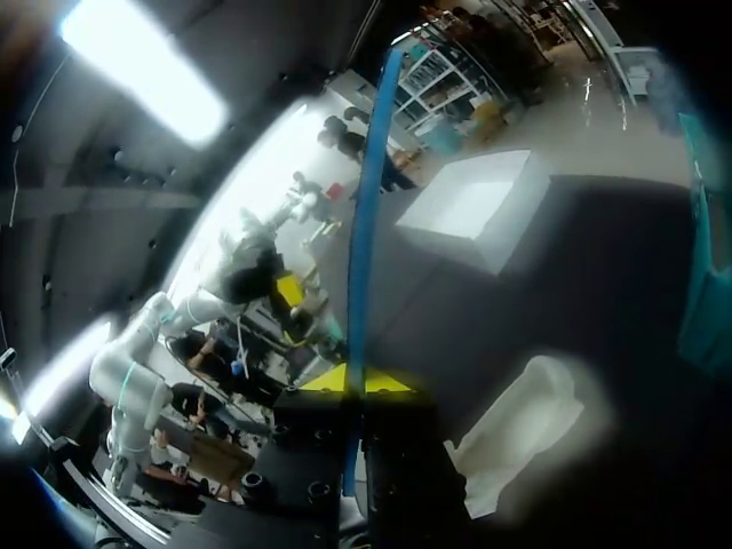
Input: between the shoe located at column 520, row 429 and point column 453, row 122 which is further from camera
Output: Point column 453, row 122.
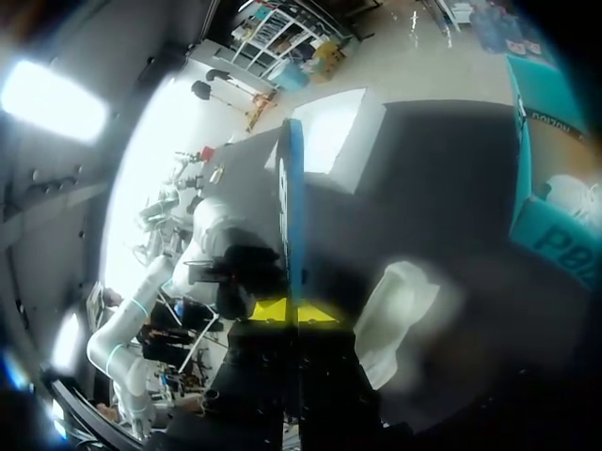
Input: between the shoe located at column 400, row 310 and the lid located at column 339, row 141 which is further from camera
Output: The lid.
